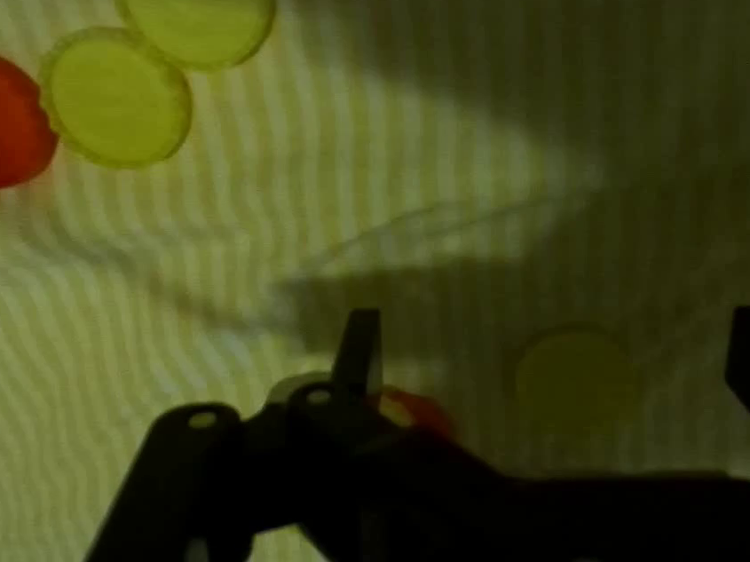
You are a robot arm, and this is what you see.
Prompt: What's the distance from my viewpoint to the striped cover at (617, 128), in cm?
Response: approximately 14.8 centimetres

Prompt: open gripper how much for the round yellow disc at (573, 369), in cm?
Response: approximately 3.1 centimetres

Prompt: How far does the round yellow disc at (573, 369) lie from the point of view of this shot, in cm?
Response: approximately 17.6 centimetres

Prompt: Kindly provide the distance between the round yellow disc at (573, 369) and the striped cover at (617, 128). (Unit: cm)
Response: approximately 6.7 centimetres

